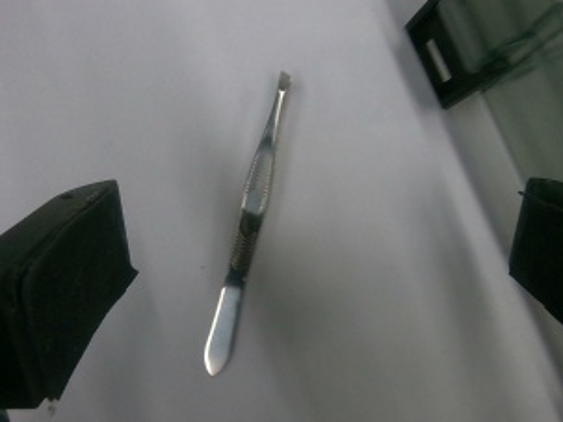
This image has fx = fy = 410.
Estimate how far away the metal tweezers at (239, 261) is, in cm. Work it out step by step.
Actual size ≈ 9.1 cm
Endpoints: (212, 374), (285, 77)
Size in pixels = √((285 − 212)² + (374 − 77)²) = 306 px
Distance = focal length × actual size / size in pixels = 410 × 9.1 / 306 = 12.2 cm
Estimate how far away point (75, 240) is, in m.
0.071
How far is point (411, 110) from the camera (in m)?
0.121
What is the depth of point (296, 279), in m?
0.119
